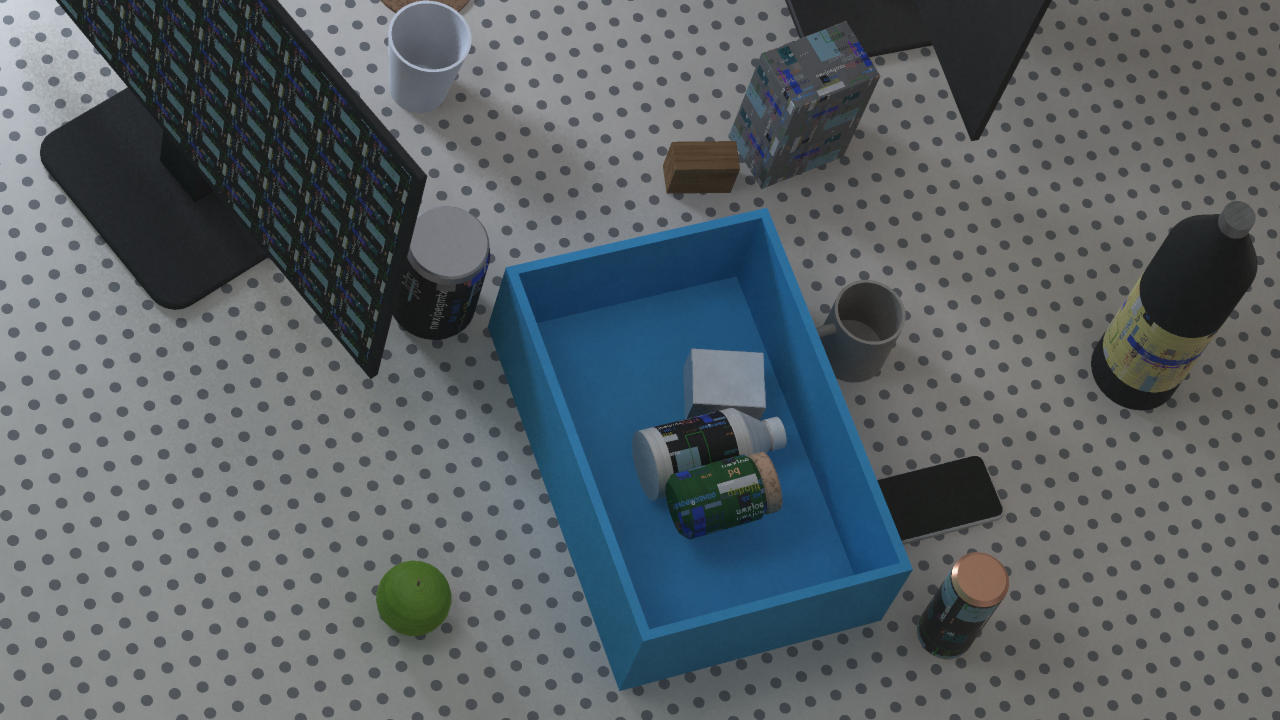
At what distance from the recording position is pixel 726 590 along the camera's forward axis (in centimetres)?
319.0

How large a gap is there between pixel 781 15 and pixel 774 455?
49.2 cm

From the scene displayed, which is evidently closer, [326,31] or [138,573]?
[138,573]

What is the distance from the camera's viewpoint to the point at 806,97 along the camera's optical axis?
3264 mm

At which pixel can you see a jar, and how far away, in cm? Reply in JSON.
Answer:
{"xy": [442, 273], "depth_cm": 314.8}

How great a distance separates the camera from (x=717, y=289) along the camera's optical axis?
131.13 inches

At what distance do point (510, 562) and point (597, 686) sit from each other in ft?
0.463

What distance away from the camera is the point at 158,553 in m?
3.110

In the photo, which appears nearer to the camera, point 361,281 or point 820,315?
point 361,281

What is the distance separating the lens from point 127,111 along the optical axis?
3295 mm

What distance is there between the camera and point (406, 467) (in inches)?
125.64

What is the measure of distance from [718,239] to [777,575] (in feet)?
1.047

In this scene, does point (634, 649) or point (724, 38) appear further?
point (724, 38)

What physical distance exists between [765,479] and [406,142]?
0.507 metres

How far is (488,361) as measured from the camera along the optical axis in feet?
10.680

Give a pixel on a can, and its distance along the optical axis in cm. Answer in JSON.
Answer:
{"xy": [962, 605], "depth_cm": 309.5}

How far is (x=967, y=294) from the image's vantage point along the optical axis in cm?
338.1

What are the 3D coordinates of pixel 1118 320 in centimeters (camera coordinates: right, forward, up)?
(45.4, 329.3, 3.7)

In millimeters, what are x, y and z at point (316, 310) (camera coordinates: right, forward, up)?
(-292, 3138, 45)
